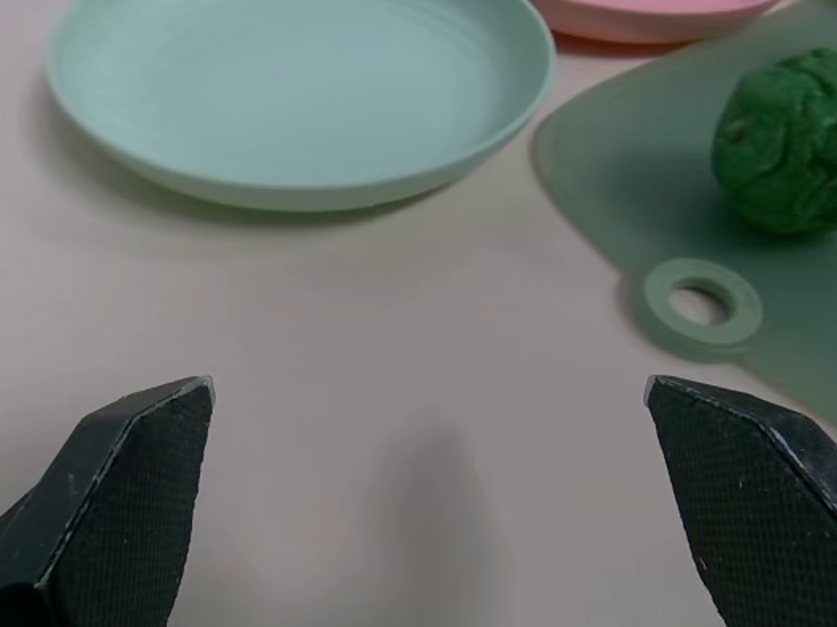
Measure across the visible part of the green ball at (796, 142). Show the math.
Actual size: about 5.4 cm
Edge pixels: (796, 54), (796, 237)
Size in pixels = 237 - 54 = 183 px
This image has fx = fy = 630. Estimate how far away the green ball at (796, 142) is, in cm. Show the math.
Distance from the camera = focal length * actual size / size in pixels = 630 * 5.4 / 183 = 18.6 cm
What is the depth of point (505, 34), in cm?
27.1
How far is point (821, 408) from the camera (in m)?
0.169
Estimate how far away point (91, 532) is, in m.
0.063
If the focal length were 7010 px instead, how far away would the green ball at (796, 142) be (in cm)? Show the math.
Distance from the camera = focal length * actual size / size in pixels = 7010 * 5.4 / 183 = 206.9 cm
